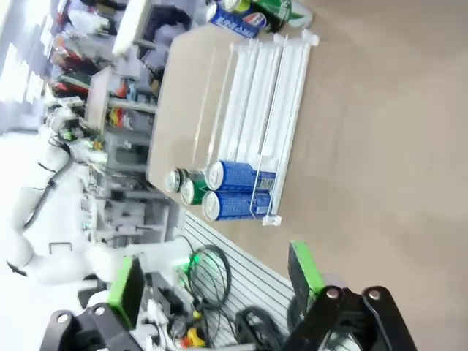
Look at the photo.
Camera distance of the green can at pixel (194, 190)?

From where the picture was taken, the green can at pixel (194, 190) is about 49.8 centimetres away.

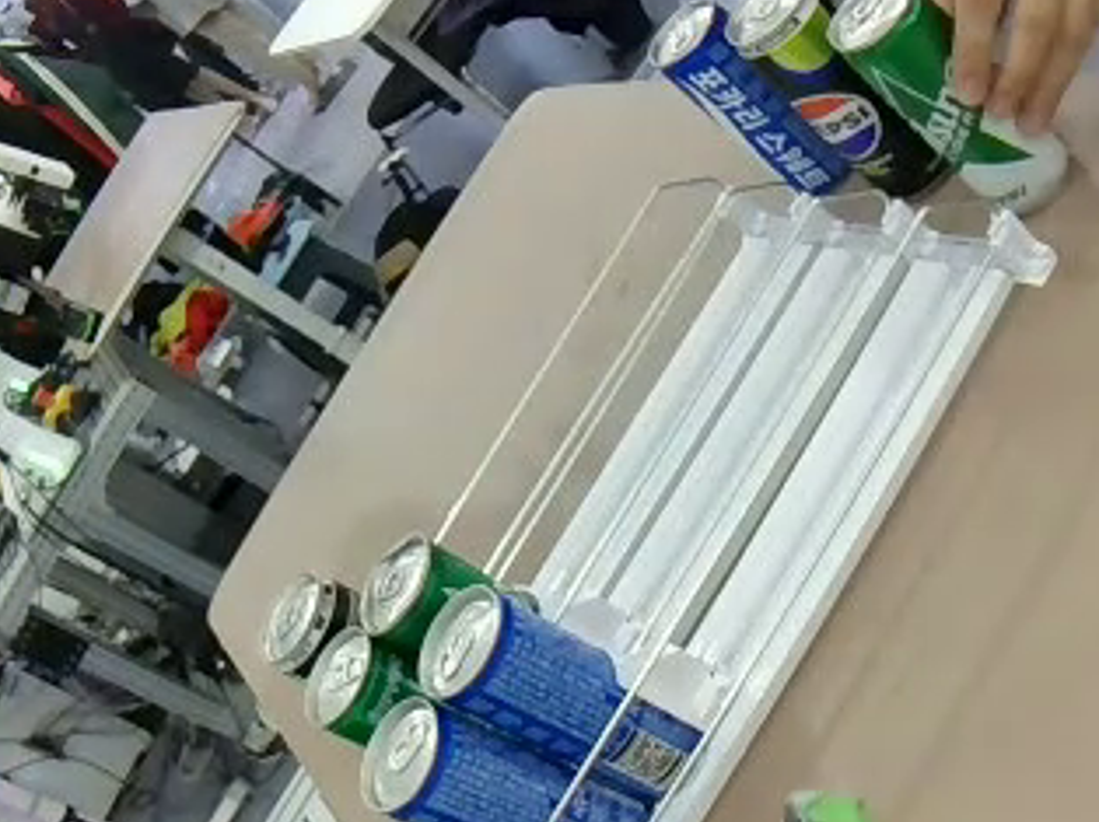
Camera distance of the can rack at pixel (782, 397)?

From where the picture was taken, the can rack at pixel (782, 397) is about 66.5 centimetres away.

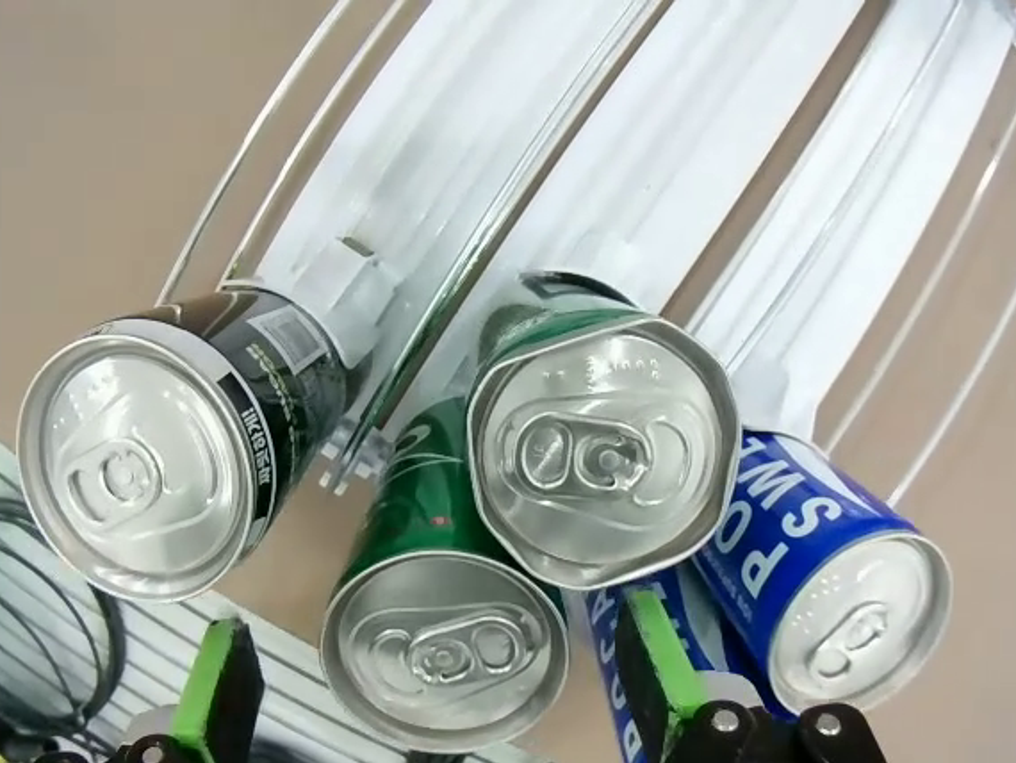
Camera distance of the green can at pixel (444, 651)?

From where the picture was taken, the green can at pixel (444, 651) is about 12.4 centimetres away.

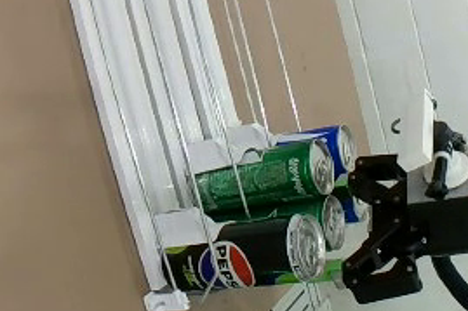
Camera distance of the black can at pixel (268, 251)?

From where the picture was taken, the black can at pixel (268, 251) is about 48.9 centimetres away.

